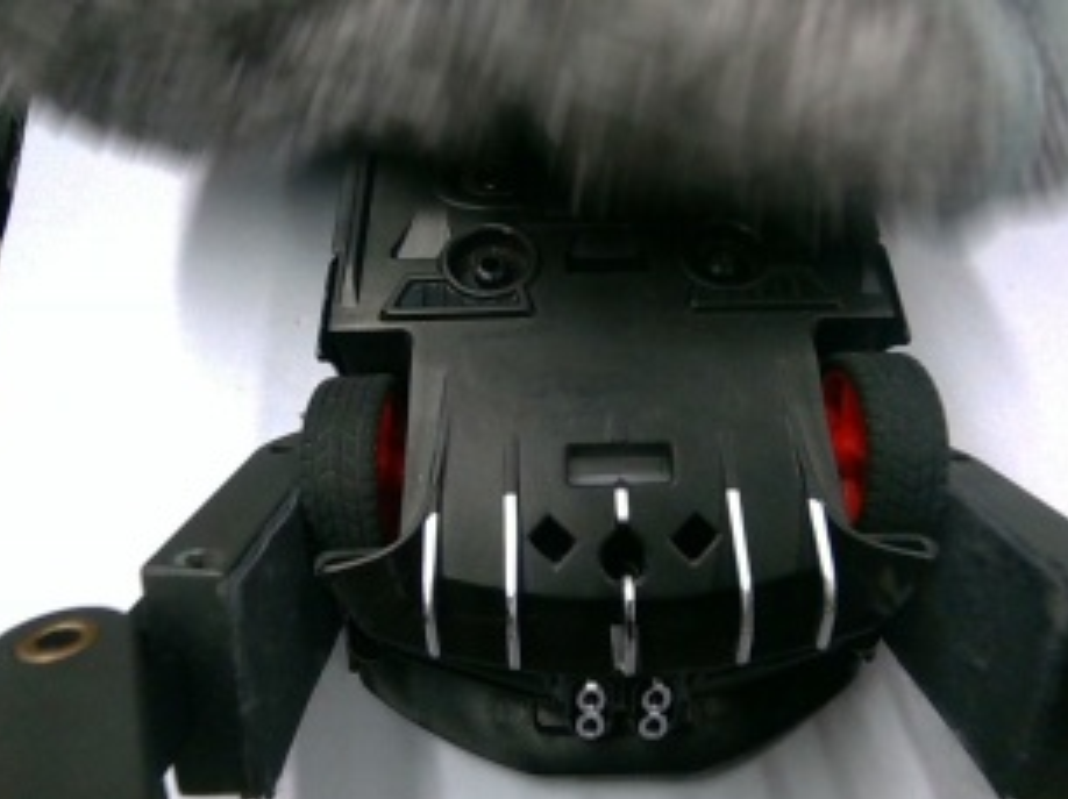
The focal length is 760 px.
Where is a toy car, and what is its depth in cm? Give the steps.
Location: (626, 444)
Edge pixels: (306, 434), (932, 525)
Size in pixels = sqrt((932 - 306)^2 + (525 - 434)^2) = 633 px
True size: about 6.2 cm
Depth = focal length * true size / size in pixels = 760 * 6.2 / 633 = 7.4 cm
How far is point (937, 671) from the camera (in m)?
0.075
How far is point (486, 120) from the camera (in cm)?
9.1
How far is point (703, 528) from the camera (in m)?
0.069
